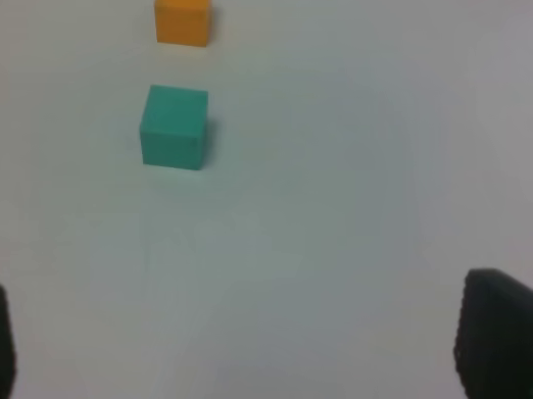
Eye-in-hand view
From the end effector fingertips to the teal cube it is eleven inches.
The gripper's remaining advance to be level with the orange block @ <182, 5> is fifteen inches.
With the gripper as reference, the orange block @ <182, 5> sits to the left.
